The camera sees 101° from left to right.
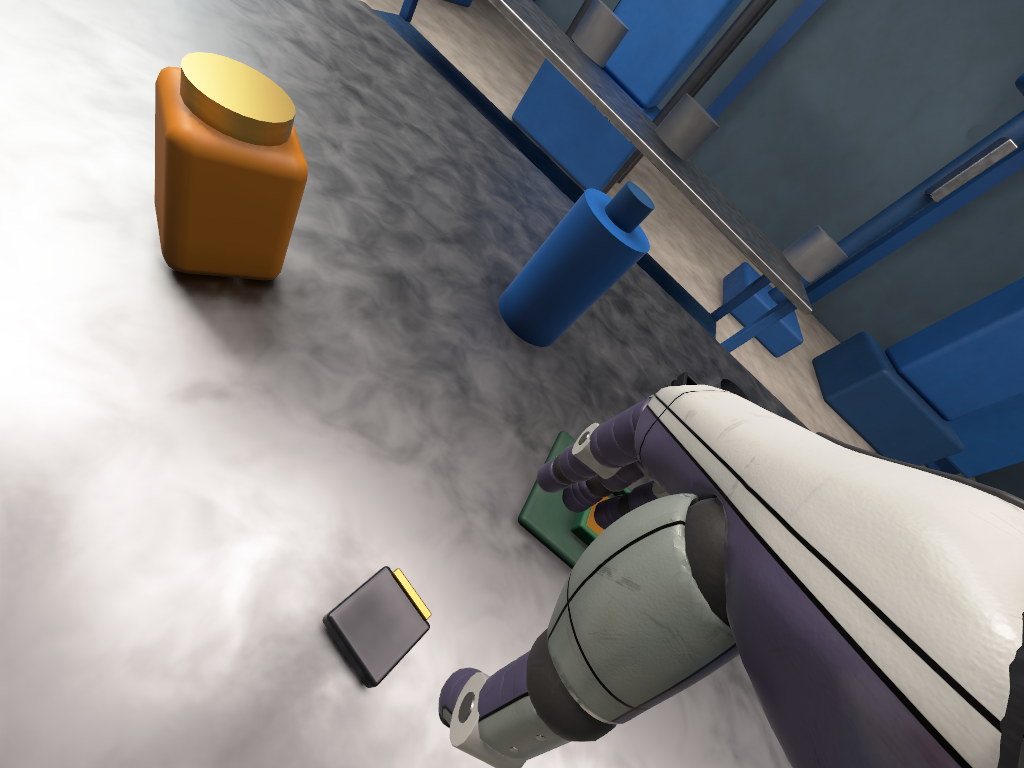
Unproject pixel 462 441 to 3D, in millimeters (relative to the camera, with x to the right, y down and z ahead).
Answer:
(-49, 57, 421)

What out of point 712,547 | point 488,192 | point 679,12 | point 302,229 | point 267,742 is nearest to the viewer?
point 712,547

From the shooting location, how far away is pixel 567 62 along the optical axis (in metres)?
2.037

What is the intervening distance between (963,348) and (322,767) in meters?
5.579

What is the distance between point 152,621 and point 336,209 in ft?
1.410

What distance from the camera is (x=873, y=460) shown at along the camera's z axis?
6.6 cm

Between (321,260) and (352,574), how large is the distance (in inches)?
12.32

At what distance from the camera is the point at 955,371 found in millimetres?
3983

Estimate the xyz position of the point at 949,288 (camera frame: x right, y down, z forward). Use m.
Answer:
(6.126, -1.337, 5.961)

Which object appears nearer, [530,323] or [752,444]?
[752,444]

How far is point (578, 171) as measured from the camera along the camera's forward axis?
3.669 metres

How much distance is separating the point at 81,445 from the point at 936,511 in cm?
37.4

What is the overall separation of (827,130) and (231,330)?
7561mm

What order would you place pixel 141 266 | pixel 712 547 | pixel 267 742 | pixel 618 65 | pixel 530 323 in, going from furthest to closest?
pixel 618 65 > pixel 530 323 > pixel 141 266 > pixel 267 742 > pixel 712 547

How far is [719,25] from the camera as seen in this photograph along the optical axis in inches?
131.10

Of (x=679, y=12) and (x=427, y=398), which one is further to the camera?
(x=679, y=12)

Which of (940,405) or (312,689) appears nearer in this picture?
(312,689)

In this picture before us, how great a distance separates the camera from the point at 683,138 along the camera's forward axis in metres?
2.136

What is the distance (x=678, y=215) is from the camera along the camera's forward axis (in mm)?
5289

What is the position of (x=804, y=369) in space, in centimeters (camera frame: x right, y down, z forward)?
(322.4, -16.0, 469.2)

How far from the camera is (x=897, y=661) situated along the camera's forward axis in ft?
0.141

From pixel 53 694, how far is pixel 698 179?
2802mm

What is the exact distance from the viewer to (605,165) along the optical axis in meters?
3.564
